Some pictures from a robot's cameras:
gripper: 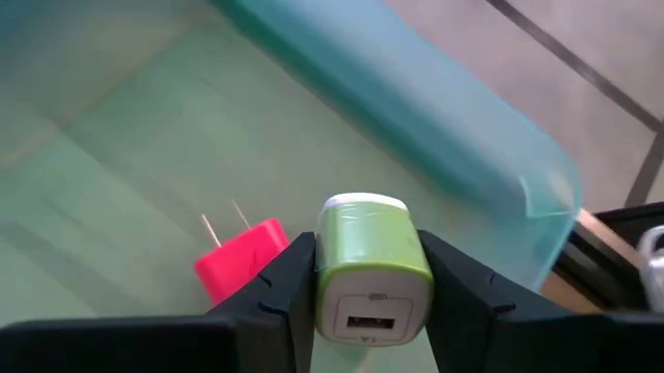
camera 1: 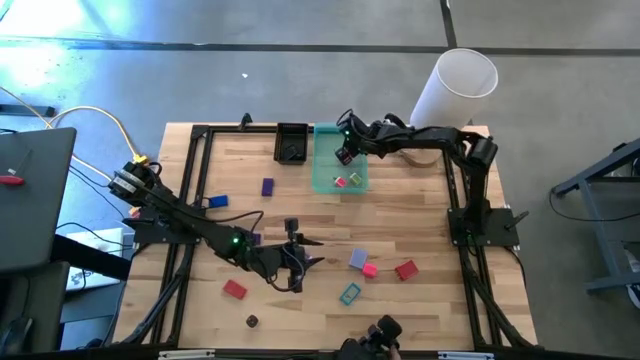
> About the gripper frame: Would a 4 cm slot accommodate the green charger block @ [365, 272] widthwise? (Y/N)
Y
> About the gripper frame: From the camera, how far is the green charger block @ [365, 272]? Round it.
Approximately 8 cm.
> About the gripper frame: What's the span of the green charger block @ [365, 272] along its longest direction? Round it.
It comes to about 4 cm.
